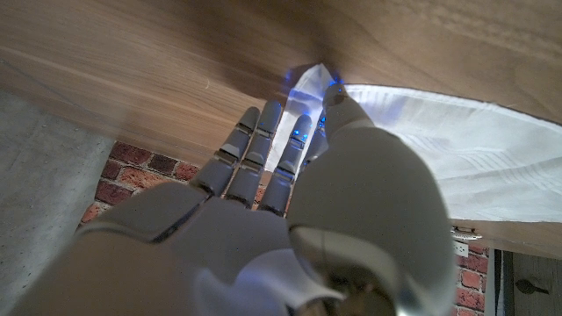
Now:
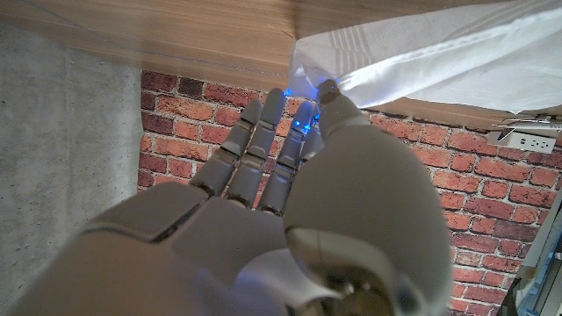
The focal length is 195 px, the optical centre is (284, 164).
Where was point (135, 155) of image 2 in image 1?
[71, 226]
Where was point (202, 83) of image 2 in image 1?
[175, 162]
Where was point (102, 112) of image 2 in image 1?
[52, 175]
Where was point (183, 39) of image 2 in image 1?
[173, 131]
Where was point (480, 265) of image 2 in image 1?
out of view
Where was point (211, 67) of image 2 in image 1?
[189, 152]
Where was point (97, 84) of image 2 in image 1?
[60, 148]
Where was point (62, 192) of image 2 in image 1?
out of view
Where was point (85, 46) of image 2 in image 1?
[67, 116]
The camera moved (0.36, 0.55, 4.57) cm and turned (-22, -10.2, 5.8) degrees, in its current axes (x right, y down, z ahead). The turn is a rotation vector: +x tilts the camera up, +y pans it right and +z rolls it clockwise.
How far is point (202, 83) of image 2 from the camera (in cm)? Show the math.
In image 1: (175, 162)
Lens distortion: small, but non-square pixels can throw off triangulation
Depth ≈ 68.6 cm
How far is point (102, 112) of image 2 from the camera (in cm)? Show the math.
In image 1: (52, 175)
Lens distortion: small
With the camera's turn undone = (52, 175) rotated by (22, 10.2, -5.8) degrees = (115, 122)
Shift in x = 115 − 102 = 13 px
Pixels from centre = 115 − 284 = -169 px
Depth = (focal length × move right − pixels from centre × move ahead) / shift = (195 × 0.36 − (-169) × 4.57) / 13 = (70.2 − (-772.33)) / 13 = 842.53 / 13 = 64.8 cm
